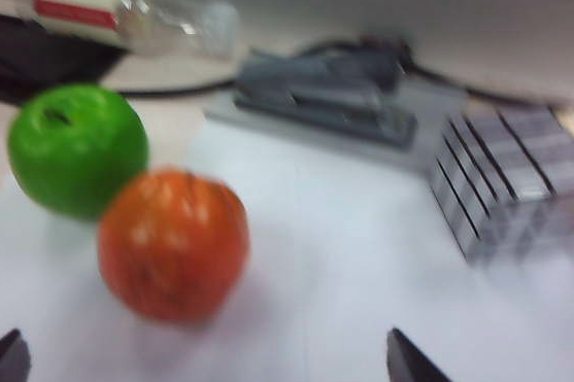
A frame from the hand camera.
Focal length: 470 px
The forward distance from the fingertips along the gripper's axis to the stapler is 25.0 centimetres.
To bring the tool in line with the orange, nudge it left.
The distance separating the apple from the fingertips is 19.5 centimetres.
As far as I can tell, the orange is 21.0 centimetres from the camera.
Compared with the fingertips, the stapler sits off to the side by 6.0 centimetres right.
